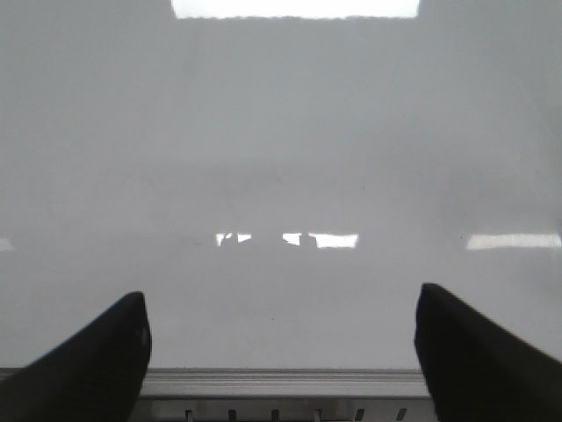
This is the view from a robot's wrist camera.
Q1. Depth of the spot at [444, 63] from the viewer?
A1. Roughly 306 millimeters

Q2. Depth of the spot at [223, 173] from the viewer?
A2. Roughly 301 millimeters

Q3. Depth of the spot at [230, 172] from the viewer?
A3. Roughly 302 millimeters

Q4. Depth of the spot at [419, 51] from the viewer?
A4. Roughly 305 millimeters

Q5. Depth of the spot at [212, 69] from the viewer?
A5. Roughly 299 millimeters

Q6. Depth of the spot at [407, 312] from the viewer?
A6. Roughly 309 millimeters

